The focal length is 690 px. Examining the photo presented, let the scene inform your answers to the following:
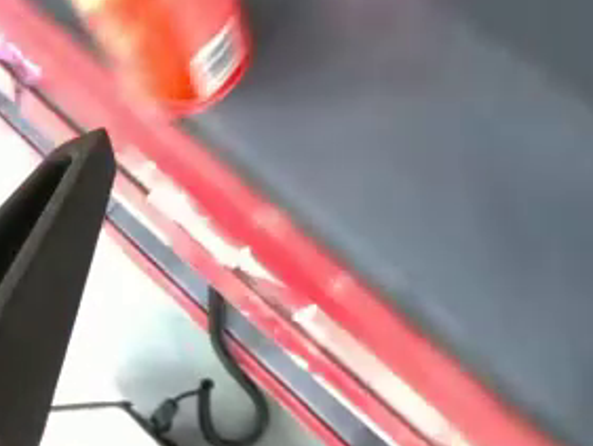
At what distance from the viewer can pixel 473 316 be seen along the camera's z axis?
0.298 meters

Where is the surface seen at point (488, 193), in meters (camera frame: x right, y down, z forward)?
(0.088, -0.013, 0.317)

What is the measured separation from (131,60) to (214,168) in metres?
0.067

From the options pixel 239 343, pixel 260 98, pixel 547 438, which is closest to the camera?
pixel 547 438

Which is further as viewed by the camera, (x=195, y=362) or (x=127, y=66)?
(x=195, y=362)

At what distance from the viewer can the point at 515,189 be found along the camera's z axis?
0.317 m

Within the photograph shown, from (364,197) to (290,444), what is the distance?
3.034ft

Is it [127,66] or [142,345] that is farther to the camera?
[142,345]

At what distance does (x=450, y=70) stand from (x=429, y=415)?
0.163m

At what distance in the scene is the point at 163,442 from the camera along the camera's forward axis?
3.380 feet

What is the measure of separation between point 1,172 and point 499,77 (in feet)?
3.938

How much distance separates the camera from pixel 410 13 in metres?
0.355

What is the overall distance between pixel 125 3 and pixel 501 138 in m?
0.180

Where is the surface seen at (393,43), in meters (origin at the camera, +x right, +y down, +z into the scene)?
(0.049, -0.091, 0.350)

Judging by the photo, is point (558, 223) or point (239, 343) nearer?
point (558, 223)

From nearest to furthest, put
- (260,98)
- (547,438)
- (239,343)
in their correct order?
(547,438)
(260,98)
(239,343)

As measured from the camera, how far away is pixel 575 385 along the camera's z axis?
0.285m

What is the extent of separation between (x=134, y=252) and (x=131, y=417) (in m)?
0.306

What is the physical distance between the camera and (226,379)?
46.96 inches

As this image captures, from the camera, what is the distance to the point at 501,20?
13.79 inches

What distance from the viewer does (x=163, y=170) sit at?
354mm

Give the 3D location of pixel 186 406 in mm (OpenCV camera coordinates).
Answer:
(-182, 304, 1188)

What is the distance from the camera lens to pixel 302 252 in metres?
0.319
